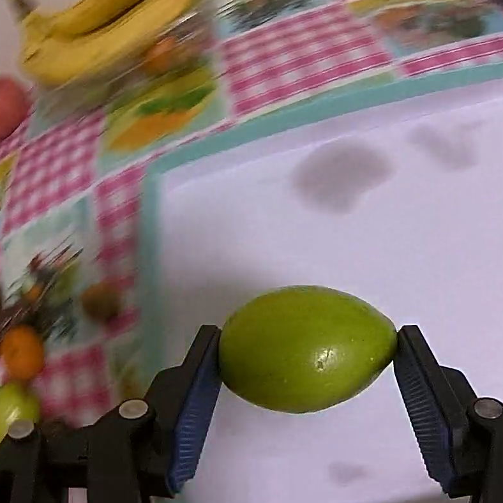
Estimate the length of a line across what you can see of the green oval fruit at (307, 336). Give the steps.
Physical size ≈ 3.6 cm
Opposite edges: (307, 285), (307, 412)
Size in pixels = 412 - 285 = 127 px
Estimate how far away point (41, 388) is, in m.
0.21
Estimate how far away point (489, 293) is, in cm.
18.3
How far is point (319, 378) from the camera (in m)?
0.10
